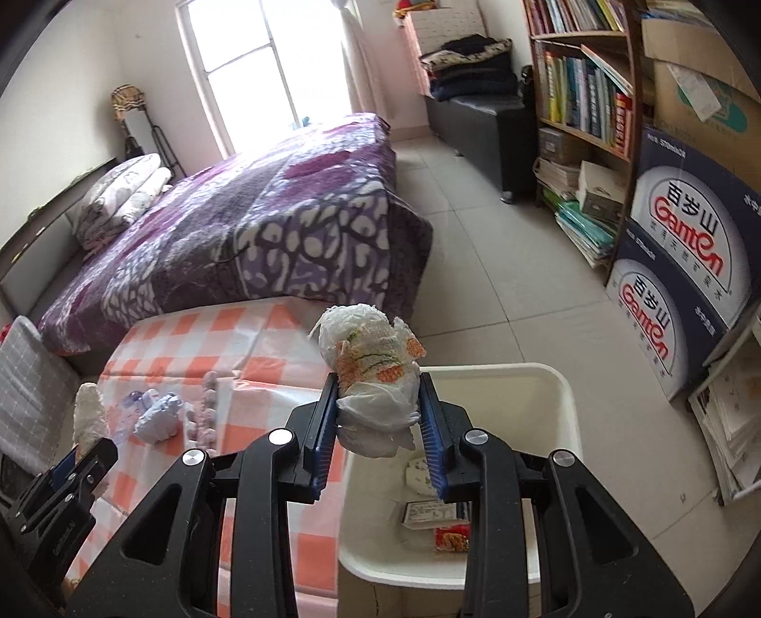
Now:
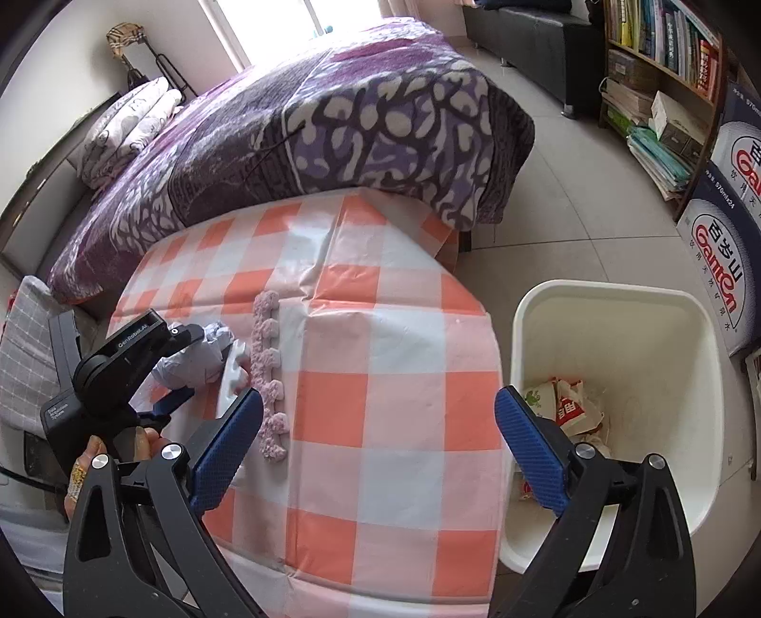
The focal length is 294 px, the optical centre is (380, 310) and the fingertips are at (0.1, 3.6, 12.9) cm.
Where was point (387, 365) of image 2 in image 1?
[277, 424]
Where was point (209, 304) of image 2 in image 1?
[175, 376]
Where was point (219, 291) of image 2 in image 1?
[183, 368]
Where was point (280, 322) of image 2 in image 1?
[218, 392]
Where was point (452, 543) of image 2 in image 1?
[306, 543]
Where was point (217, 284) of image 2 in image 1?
[182, 363]
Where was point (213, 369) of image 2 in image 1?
[171, 427]
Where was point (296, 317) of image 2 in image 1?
[227, 390]
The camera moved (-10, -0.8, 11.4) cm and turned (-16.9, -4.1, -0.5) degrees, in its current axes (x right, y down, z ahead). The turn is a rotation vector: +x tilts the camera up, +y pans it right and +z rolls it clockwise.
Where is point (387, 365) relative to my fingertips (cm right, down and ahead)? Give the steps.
Same point in image 1: (277, 424)
Lens distortion: too large to triangulate
Depth ≈ 21.7 cm
Right of the camera = (x − centre x) × depth ÷ focal length = (387 − 380) × 21.7 ÷ 294 = 0.5 cm
Down from the camera = (y − centre y) × depth ÷ focal length = (365 − 310) × 21.7 ÷ 294 = 4.1 cm
From the fingertips = (right, down, depth) − fingertips = (0.5, 4.1, 21.7) − (0.1, 3.6, 12.9) = (0.4, 0.5, 8.8) cm
Between the fingers? no
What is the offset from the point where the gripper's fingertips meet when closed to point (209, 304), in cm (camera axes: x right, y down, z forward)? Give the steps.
Same point in image 1: (175, 376)
Lens distortion: too large to triangulate
Depth ≈ 29.2 cm
Right of the camera ≈ -19.4 cm
Down from the camera ≈ -0.7 cm
From the fingertips = (right, down, depth) − fingertips = (-19.4, -0.7, 29.2) − (0.1, 3.6, 12.9) = (-19.5, -4.3, 16.3) cm
Between the fingers? no
